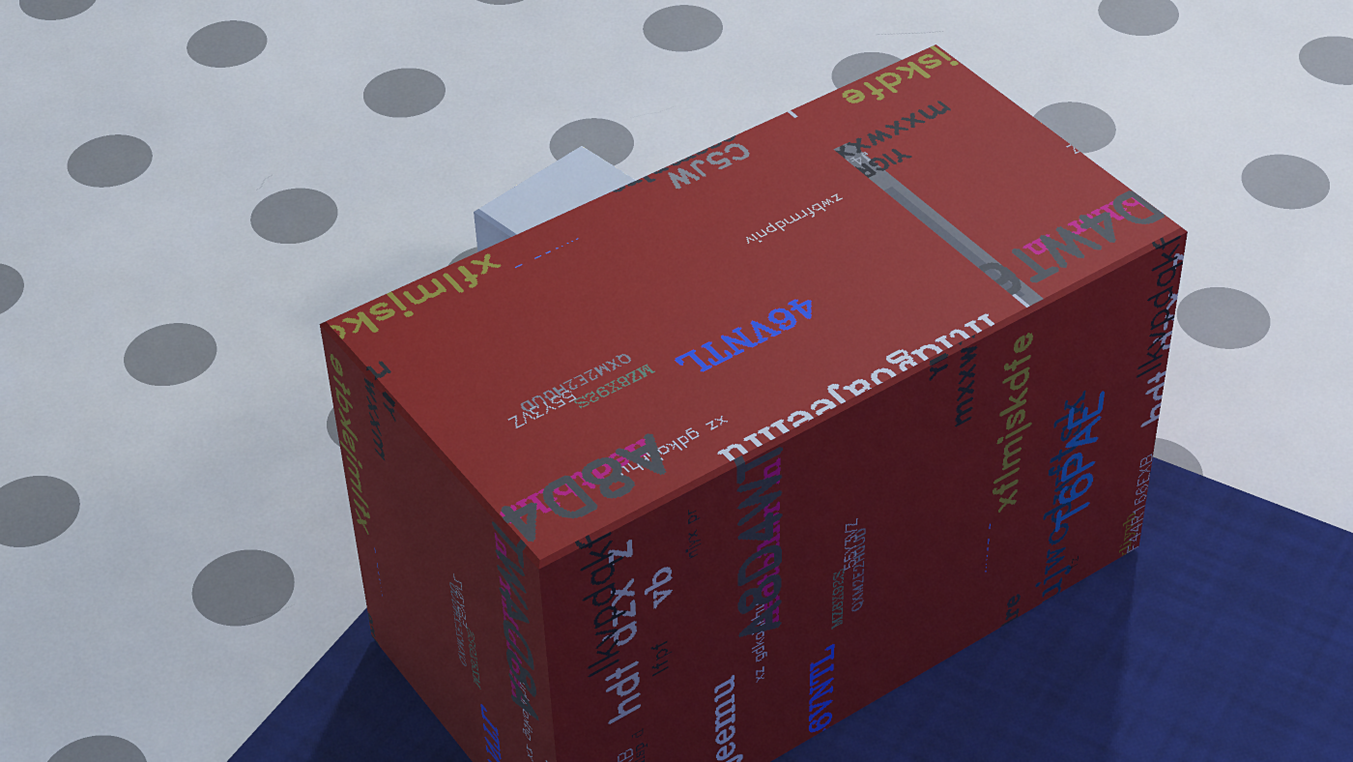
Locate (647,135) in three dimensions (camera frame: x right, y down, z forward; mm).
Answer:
(-6, -55, 557)

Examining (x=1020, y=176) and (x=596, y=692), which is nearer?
(x=596, y=692)

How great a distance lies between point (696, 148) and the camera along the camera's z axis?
55.4cm

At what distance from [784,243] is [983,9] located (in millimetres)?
204

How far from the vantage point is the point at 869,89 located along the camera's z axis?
1.427 ft

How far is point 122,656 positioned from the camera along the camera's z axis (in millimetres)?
449

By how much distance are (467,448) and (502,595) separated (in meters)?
0.023

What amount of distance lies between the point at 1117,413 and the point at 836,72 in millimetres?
171

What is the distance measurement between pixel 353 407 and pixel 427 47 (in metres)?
0.204

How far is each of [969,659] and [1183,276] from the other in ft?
0.389

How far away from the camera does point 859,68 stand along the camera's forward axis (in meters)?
0.574

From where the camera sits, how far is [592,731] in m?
0.387

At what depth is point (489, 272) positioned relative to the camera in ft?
1.318

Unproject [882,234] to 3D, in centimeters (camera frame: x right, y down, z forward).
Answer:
(3.4, -2.4, 40.6)

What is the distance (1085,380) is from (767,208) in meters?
0.061

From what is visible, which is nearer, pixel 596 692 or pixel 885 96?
pixel 596 692

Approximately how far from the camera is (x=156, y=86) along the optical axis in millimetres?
575

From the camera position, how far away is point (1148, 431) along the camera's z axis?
436 mm

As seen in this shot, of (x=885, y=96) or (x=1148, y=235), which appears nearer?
(x=1148, y=235)

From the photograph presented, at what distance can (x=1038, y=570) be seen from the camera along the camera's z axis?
1.448 ft

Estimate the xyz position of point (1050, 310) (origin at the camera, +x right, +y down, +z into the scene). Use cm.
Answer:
(6.0, -1.1, 39.5)
